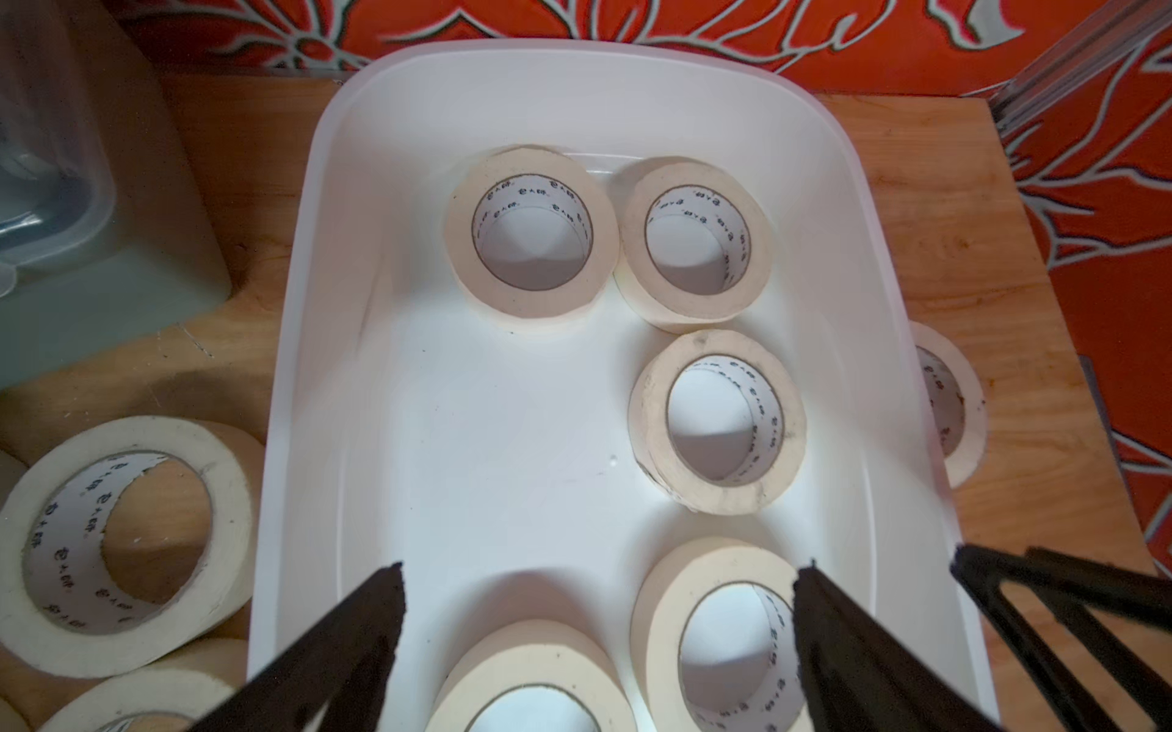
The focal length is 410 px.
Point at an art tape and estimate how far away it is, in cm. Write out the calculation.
Location: (718, 352)
Opposite edges: (654, 358), (785, 489)
Apparent span = sqrt((785 - 654)^2 + (489 - 358)^2) = 185 px
Real span ≈ 11.4 cm
Depth = focal length * real span / apparent span = 410 * 11.4 / 185 = 25.3 cm
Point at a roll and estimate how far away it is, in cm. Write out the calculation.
Location: (535, 654)
Opposite edges: (448, 675), (616, 675)
Apparent span = 616 - 448 = 168 px
Real span ≈ 9.1 cm
Depth = focal length * real span / apparent span = 410 * 9.1 / 168 = 22.2 cm
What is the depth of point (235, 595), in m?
0.217
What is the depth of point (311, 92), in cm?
31.1
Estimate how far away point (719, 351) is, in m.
0.277
